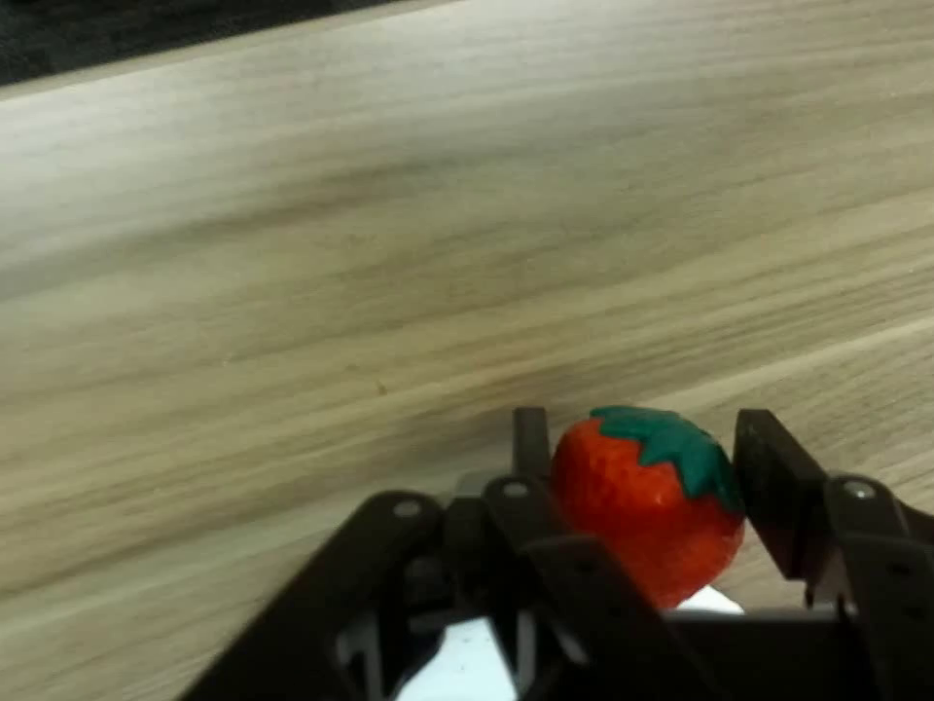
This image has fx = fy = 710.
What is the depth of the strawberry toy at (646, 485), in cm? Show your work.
Physical size ≈ 4.4 cm
Opposite edges: (581, 420), (727, 565)
Apparent size = sqrt((727 - 581)^2 + (565 - 420)^2) = 206 px
Distance = focal length * physical size / apparent size = 710 * 4.4 / 206 = 15.2 cm
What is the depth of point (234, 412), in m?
0.189
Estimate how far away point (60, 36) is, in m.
1.037
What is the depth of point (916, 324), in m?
0.238
